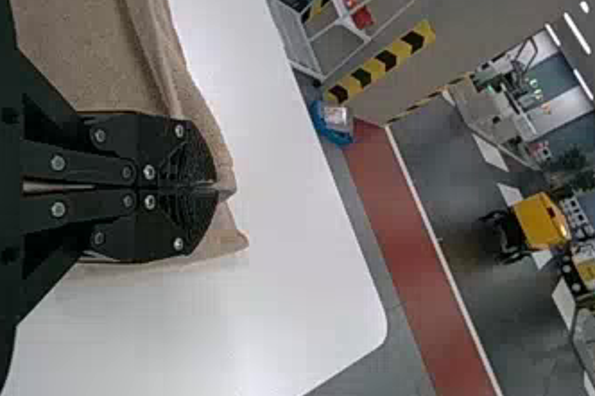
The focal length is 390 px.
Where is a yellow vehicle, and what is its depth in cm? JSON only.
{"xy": [531, 224], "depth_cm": 430.9}
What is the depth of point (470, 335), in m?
2.784
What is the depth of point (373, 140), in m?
2.993
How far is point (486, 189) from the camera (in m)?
5.589
